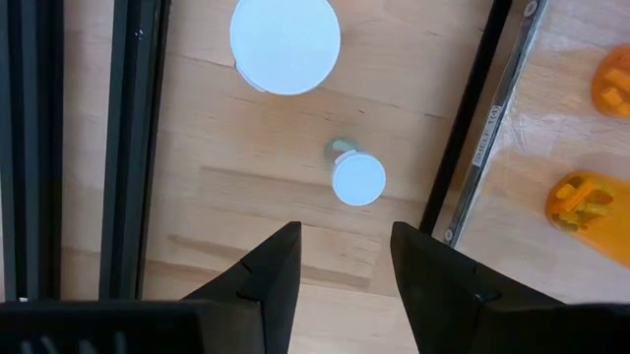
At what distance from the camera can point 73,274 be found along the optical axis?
0.724ft

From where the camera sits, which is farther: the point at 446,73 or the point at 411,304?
the point at 446,73

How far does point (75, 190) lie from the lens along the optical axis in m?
0.204

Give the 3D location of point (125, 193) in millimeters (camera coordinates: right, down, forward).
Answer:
(-118, 8, 195)

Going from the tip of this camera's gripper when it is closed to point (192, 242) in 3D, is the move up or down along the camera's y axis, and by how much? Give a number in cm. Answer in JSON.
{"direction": "down", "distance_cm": 2.5}

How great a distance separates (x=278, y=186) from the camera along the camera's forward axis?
0.218 metres

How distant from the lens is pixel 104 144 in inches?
7.82

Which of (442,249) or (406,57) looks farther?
(406,57)

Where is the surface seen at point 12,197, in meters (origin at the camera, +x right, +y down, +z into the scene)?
(-0.181, 0.010, 0.187)

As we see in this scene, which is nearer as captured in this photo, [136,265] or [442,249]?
[442,249]

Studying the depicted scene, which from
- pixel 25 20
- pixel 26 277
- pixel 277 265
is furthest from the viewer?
pixel 26 277

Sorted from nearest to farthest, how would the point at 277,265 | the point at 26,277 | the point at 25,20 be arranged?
1. the point at 277,265
2. the point at 25,20
3. the point at 26,277

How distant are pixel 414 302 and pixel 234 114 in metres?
0.159

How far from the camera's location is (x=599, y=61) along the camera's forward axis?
16.4 cm

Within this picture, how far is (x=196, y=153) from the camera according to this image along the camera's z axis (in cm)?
20.7

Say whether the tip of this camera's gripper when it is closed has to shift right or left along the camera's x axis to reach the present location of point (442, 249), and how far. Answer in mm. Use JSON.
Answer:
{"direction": "right", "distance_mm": 21}

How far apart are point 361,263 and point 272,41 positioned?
172 millimetres

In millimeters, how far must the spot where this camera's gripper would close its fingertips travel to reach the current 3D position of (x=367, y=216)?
123

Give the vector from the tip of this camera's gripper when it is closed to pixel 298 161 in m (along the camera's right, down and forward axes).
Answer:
(-0.023, -0.031, 0.104)

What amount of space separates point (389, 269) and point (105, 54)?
0.776ft

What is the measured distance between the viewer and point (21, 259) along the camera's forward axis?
0.656ft

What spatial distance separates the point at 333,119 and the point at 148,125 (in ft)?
0.368

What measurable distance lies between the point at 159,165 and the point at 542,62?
0.229 m

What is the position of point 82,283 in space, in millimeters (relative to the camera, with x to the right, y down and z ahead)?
(-167, 73, 223)

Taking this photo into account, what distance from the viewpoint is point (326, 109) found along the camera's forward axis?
20.5 centimetres

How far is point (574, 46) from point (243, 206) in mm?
209

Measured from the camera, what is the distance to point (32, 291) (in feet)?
0.677
